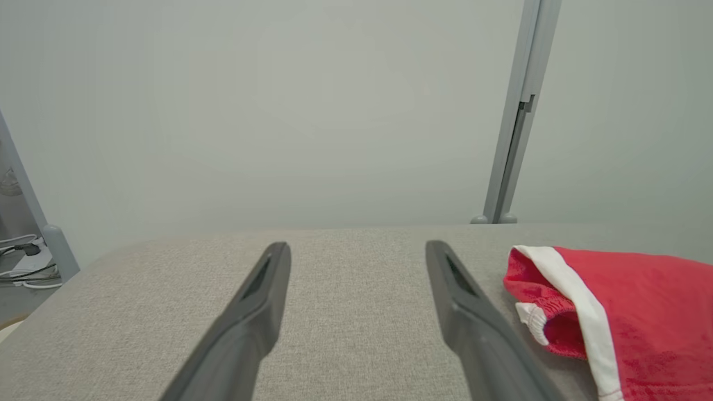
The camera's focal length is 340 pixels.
Which is the closer of the two, the surface at 157,261 or the surface at 398,107?

Out of the surface at 157,261 and the surface at 398,107, closest to the camera is the surface at 157,261.

Which is the closer of the two, the surface at 334,397 or the surface at 634,56?

Out of the surface at 334,397 and the surface at 634,56, closest to the camera is the surface at 334,397.

Which is the closer of the two, the surface at 116,270 or the surface at 48,233?

Out of the surface at 116,270 and the surface at 48,233, closest to the camera is the surface at 116,270.

Please report the distance between the lens and the surface at 382,61.

Measured from the camera, the surface at 382,61 is 63.8 cm away.

If you stretched a string from the surface at 157,261 straight to the surface at 334,397, how long would it be?

The actual distance between the surface at 157,261 and the surface at 334,397 is close to 29.1 cm.

